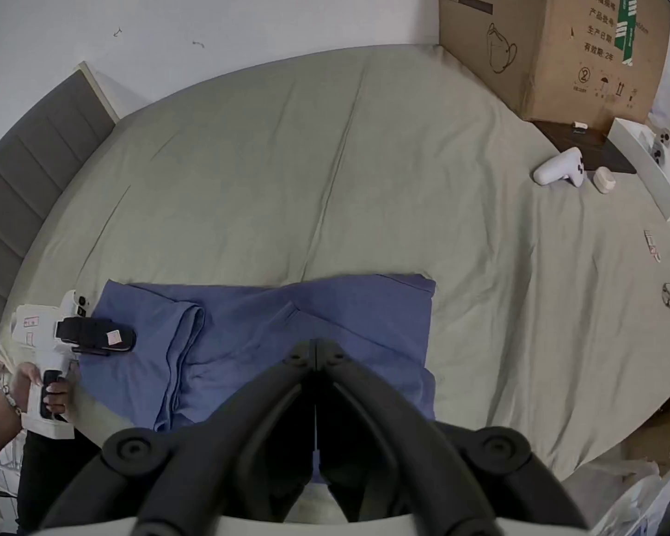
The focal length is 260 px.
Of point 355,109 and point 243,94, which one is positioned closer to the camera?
point 355,109

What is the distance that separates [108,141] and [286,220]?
3.400 feet

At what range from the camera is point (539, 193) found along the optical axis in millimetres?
315

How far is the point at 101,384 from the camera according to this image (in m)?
0.24

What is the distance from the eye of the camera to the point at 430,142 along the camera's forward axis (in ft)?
1.29

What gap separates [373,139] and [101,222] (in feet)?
1.99

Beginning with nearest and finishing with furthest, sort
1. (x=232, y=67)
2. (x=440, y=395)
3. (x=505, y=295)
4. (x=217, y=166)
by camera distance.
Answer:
(x=440, y=395), (x=505, y=295), (x=217, y=166), (x=232, y=67)

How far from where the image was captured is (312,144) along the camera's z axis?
426 mm

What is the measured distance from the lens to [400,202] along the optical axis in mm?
338

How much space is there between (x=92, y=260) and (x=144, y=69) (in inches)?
37.39

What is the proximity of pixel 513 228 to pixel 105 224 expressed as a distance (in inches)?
29.27

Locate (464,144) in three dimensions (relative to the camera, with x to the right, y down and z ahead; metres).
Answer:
(0.226, -0.204, 0.383)

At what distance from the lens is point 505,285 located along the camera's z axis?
0.26 m

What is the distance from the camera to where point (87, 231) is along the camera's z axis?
1.384 feet

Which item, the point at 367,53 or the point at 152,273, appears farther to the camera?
the point at 367,53

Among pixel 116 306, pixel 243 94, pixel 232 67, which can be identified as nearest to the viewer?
pixel 116 306

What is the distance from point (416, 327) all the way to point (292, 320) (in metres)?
0.13

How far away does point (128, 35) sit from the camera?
52.8 centimetres

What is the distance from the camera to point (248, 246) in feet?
1.09

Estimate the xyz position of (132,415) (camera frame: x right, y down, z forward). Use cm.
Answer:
(-23.5, 18.9, 22.4)

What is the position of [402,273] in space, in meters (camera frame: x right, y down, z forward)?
(0.076, 0.007, 0.290)

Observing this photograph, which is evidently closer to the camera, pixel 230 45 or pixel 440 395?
pixel 440 395

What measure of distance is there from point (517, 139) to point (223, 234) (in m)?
0.54
